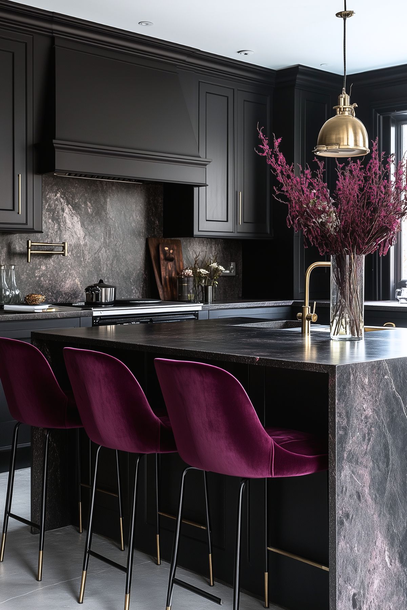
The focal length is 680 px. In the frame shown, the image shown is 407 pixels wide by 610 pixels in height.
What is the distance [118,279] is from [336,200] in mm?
2923

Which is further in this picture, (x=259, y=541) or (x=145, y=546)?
(x=145, y=546)

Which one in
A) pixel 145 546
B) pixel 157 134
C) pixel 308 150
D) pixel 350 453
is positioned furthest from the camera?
pixel 308 150

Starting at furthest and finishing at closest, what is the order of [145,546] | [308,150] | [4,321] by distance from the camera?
1. [308,150]
2. [4,321]
3. [145,546]

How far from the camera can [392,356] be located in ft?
7.02

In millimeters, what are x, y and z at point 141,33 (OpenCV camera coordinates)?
(-439, -1935, 4863)

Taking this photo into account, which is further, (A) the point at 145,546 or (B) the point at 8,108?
(B) the point at 8,108

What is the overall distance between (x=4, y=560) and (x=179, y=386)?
136 centimetres

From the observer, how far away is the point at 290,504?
234cm

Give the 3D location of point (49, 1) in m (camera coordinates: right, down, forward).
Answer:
(-0.96, -1.88, 4.24)

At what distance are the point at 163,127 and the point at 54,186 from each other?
91 centimetres

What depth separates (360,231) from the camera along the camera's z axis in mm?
2543

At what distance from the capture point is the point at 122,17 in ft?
14.9

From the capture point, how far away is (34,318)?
4094 millimetres

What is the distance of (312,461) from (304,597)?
0.60 m

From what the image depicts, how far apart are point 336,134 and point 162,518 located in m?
1.77

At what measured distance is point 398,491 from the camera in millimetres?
2170

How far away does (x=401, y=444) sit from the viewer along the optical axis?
2178 millimetres

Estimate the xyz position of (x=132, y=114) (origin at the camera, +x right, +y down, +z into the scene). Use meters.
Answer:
(-0.50, -1.35, 4.86)

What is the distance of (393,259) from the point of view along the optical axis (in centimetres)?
591

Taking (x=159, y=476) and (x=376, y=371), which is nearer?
(x=376, y=371)

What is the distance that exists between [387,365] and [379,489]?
38cm

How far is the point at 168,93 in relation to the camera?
510 cm
